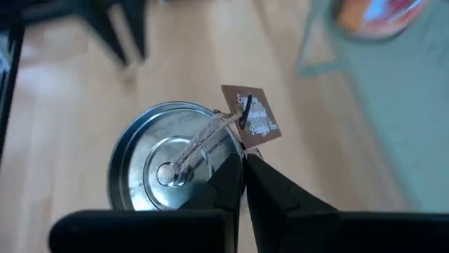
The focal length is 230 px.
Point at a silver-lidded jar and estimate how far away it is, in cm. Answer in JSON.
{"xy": [144, 189], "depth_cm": 12.3}
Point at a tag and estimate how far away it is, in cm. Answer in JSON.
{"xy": [261, 131], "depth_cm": 12.4}
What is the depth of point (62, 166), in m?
0.350
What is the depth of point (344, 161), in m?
0.309
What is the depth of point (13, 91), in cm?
41.5
